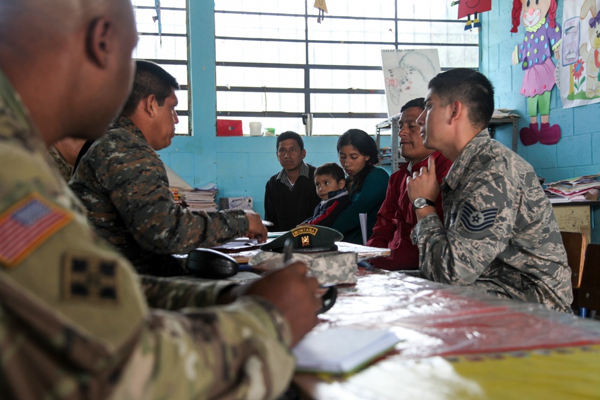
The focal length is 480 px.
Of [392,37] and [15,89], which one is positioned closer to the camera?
[15,89]

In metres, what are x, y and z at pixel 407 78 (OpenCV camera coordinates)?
(1.19, -1.34, 5.34)

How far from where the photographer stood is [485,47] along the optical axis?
5.54 m

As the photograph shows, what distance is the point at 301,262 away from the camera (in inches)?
27.4

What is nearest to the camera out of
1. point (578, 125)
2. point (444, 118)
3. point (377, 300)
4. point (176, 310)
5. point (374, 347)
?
point (374, 347)

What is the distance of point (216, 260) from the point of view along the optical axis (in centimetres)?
121

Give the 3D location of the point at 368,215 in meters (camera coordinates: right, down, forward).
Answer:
(0.42, 0.10, 3.00)

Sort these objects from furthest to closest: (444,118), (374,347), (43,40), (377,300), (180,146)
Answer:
(180,146), (444,118), (377,300), (374,347), (43,40)

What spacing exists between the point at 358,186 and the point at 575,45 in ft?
7.64

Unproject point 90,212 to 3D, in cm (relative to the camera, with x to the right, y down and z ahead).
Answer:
(-63, 4, 145)

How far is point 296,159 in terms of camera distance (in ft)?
13.7

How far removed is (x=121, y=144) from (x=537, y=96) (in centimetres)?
414

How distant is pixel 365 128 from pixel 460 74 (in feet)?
13.1

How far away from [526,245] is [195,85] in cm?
429

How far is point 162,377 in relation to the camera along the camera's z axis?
1.30 feet

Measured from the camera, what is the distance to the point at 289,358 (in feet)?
1.64

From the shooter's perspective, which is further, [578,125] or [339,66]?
[339,66]

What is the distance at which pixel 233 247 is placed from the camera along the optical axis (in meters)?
1.88

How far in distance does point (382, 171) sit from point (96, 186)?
2.04m

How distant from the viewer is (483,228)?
1.36 metres

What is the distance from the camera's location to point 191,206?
4.69 metres

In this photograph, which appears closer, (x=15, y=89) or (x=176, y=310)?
(x=15, y=89)

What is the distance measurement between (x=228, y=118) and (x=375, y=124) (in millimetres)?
1675
